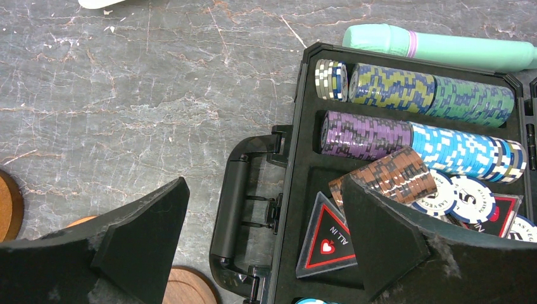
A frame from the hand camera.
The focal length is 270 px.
For the mint-green tube @ (489, 54) to reach the poker chip case @ (267, 284), which vertical direction in the image does it need to move?
A. down B. up
-> A
Does the mint-green tube @ (489, 54) appear to the left or to the right of the poker chip case @ (267, 284) in the frame?
A. right B. left
-> A
